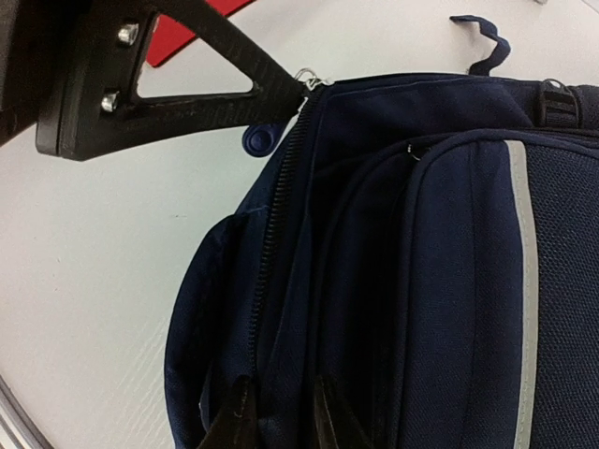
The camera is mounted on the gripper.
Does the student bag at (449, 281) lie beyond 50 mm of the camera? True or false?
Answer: True
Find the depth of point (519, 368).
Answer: About 8.5 cm
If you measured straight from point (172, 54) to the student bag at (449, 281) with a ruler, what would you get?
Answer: About 25.8 cm
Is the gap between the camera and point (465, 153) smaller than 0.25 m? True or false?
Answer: True
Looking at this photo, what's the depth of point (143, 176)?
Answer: About 20.3 cm
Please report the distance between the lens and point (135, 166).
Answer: About 20.6 cm
